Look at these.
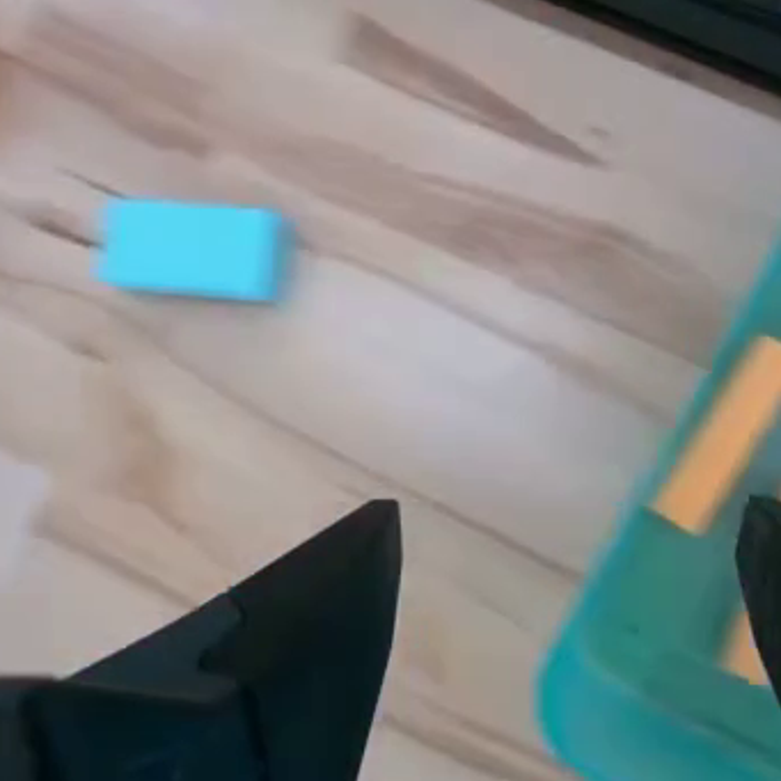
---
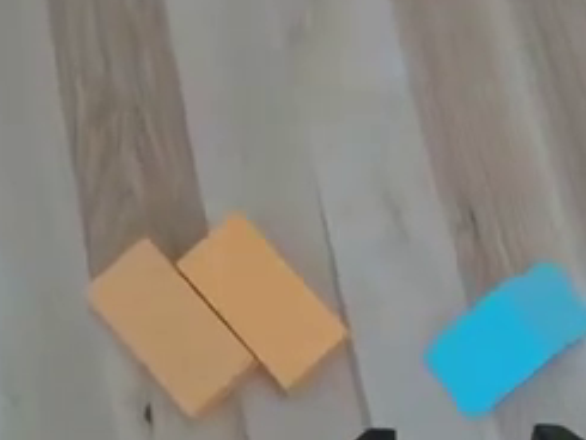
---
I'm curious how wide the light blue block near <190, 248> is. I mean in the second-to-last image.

around 0.033 m

